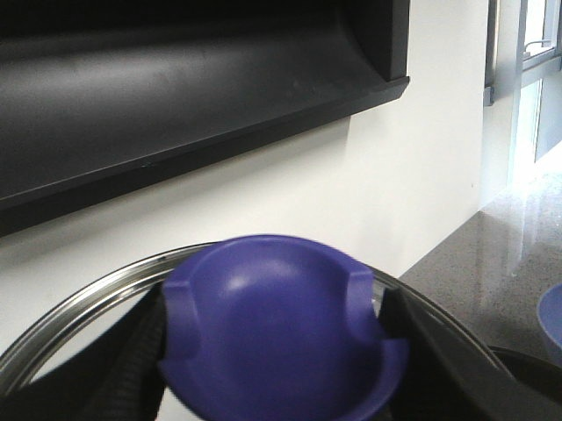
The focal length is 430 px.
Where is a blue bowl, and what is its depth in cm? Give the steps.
Pixel: (276, 337)
Endpoints: (167, 328), (381, 328)
Size in the image = 381 - 167 = 214 px
Actual size ≈ 5.3 cm
Distance = focal length · actual size / size in the image = 430 · 5.3 / 214 = 10.6 cm
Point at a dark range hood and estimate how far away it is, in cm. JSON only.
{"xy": [127, 96], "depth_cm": 28.6}
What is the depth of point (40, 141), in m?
0.245
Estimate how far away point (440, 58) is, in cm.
64.9
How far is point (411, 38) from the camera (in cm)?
58.5
